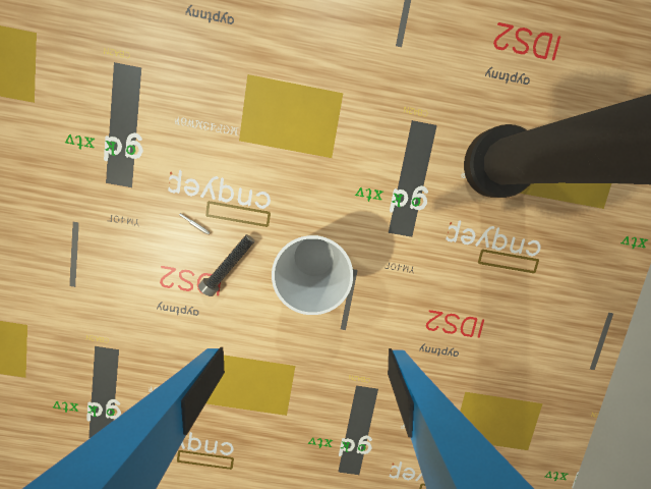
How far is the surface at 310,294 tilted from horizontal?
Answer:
83°
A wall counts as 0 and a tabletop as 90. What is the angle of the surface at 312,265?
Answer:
90°
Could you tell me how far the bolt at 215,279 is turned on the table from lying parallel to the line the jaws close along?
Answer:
49°
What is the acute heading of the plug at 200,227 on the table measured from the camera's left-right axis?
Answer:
35°
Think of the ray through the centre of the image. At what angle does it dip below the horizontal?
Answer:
81°
